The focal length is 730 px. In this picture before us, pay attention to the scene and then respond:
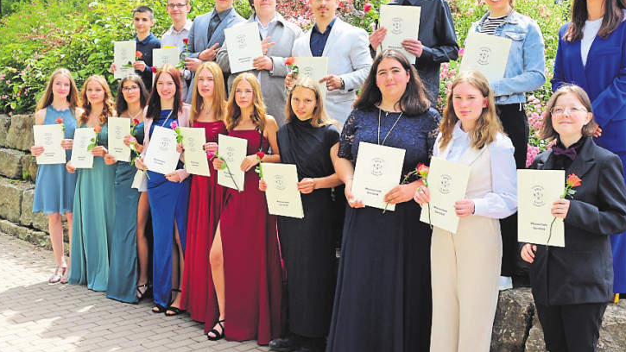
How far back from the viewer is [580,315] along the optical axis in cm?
394

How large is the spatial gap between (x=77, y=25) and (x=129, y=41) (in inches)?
175

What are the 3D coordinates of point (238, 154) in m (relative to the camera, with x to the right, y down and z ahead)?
(-0.61, -0.18, 6.04)

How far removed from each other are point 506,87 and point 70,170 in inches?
195

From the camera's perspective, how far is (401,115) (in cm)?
516

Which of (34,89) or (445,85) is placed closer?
(445,85)

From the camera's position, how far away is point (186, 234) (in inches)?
271

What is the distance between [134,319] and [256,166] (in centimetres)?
206

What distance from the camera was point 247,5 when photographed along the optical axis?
33.1 ft

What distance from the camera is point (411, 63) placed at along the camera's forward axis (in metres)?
5.31

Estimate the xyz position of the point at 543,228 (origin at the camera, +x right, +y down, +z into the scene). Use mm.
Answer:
(1241, 281, 3951)

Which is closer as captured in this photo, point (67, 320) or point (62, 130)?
point (67, 320)

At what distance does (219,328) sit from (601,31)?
12.6 feet

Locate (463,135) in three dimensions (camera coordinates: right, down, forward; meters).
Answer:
(0.97, -0.27, 4.73)

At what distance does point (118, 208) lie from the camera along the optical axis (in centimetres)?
749

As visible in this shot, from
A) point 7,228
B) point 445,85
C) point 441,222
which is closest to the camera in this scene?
point 441,222

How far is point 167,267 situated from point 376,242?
8.86ft

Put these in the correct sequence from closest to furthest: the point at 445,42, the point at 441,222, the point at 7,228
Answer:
the point at 441,222
the point at 445,42
the point at 7,228

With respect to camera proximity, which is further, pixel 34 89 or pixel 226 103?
pixel 34 89

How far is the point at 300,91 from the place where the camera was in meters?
5.54

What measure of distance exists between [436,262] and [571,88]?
1459mm

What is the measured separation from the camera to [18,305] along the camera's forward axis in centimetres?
731

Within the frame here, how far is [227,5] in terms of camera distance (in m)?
6.99
